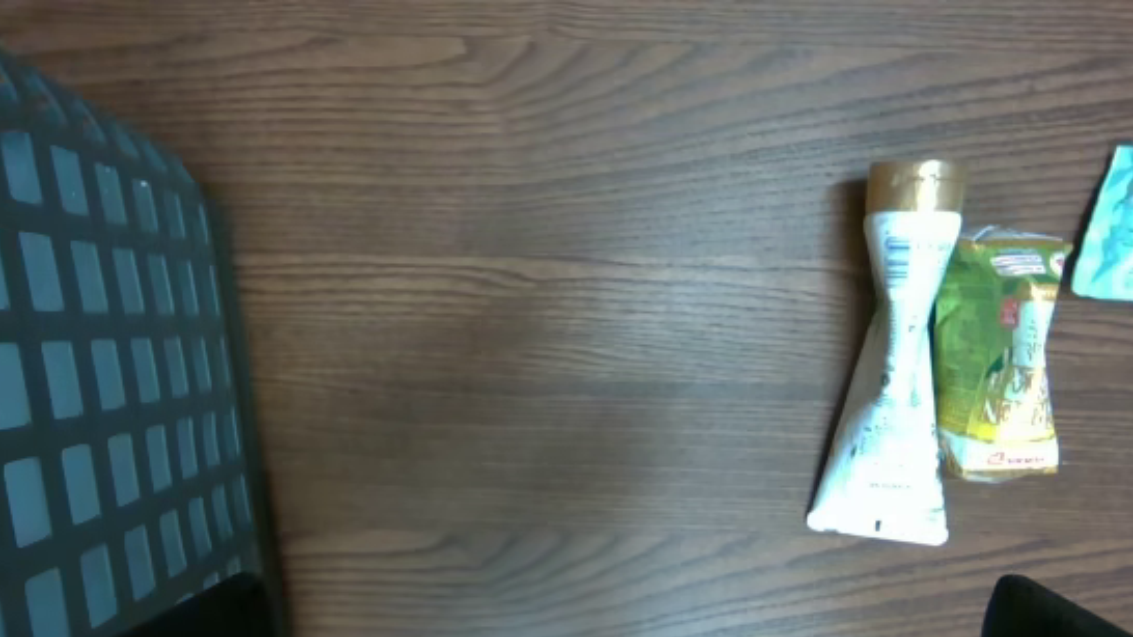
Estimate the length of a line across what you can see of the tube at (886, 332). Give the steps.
Real size: about 20.4 cm
Opposite edges: (877, 535), (895, 162)
Size in the image = sqrt((895 - 877)^2 + (535 - 162)^2) = 373 px
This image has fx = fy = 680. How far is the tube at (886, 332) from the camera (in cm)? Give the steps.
Depth = focal length * real size / size in the image = 680 * 20.4 / 373 = 37.2 cm
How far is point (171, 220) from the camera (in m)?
0.315
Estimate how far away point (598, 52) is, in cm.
38.2
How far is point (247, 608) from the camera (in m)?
0.086
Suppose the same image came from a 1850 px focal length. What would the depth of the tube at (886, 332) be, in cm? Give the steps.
Depth = focal length * real size / size in the image = 1850 * 20.4 / 373 = 101.2 cm
